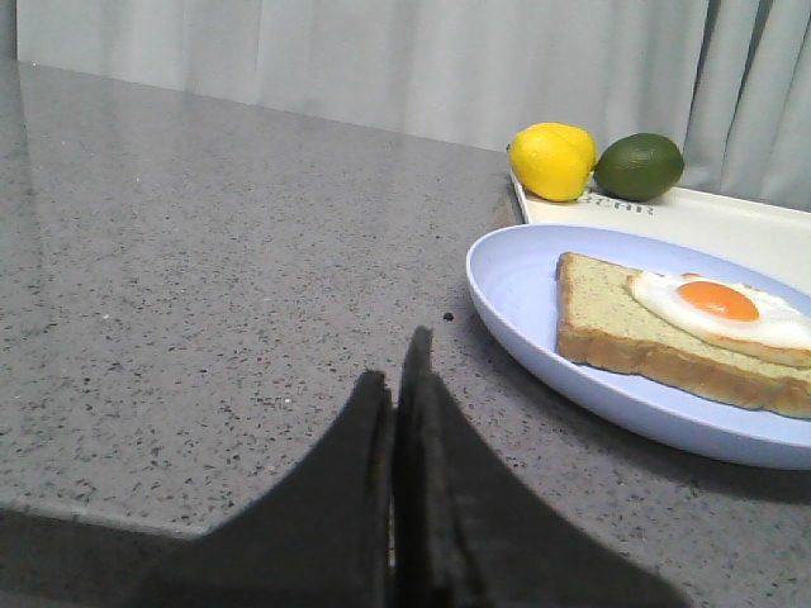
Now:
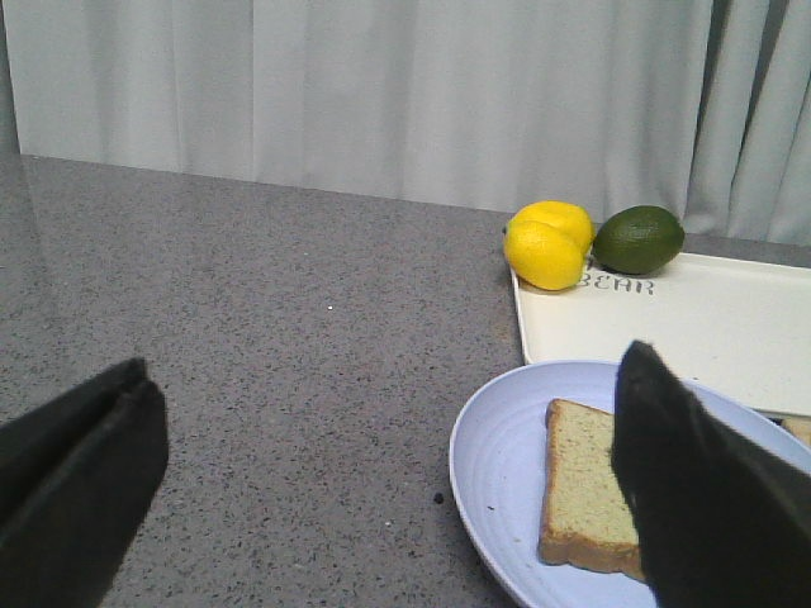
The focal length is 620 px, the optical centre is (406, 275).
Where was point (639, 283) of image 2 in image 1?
[639, 207]
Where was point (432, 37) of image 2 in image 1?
out of view
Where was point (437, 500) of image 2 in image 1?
[447, 318]
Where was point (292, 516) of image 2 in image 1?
[299, 312]
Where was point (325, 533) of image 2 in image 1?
[333, 327]
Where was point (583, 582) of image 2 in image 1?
[600, 379]
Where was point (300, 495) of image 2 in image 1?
[308, 300]
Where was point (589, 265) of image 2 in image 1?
[590, 190]
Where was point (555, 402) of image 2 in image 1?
[567, 254]
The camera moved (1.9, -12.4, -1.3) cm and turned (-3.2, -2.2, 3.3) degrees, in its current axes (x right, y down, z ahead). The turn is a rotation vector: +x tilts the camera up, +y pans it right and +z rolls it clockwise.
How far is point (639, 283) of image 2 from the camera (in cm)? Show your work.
Same point in image 1: (639, 207)
Lens distortion: small
Corrected for the turn = (639, 207) rotated by (3.2, 2.2, -3.3) degrees = (663, 156)
Parallax in y = 156 − 283 = -127 px
Pixels from centre = 156 − 275 = -119 px
Depth = (focal length × move down − pixels from centre × move ahead) / parallax = (620 × (-12.4) − (-119) × (-1.3)) / (-127) = (-7688 − 154.7) / (-127) = -7842.7 / (-127) = 61.8 cm
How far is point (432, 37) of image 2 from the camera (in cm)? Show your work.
Same point in image 1: out of view, so can't triangulate
Depth by eye ≈ 68.7 cm
